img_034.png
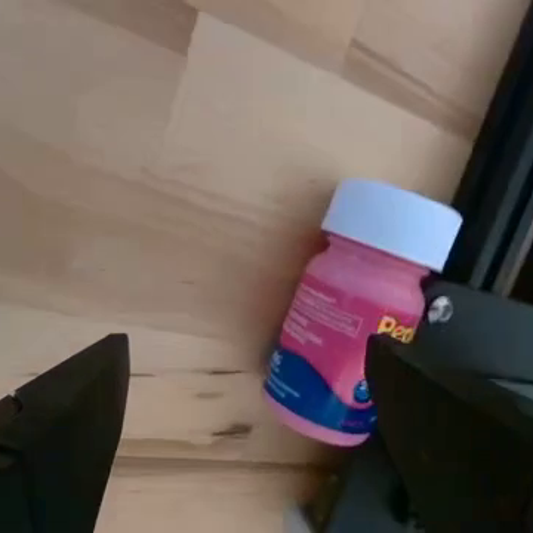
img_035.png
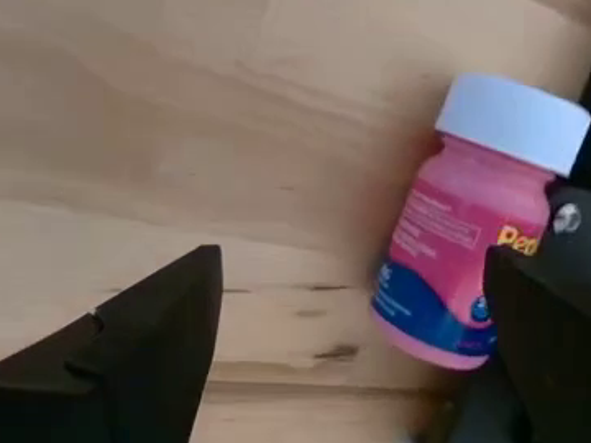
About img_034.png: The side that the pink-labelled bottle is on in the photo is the right.
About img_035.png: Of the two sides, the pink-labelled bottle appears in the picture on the right.
